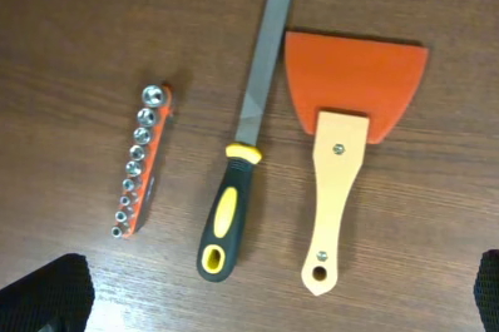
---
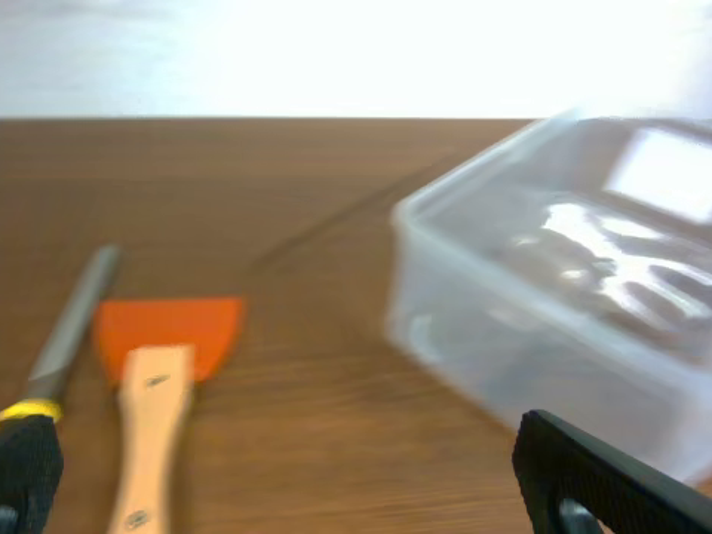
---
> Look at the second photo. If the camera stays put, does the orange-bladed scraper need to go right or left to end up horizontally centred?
Right
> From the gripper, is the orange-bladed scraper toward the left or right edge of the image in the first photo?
Right
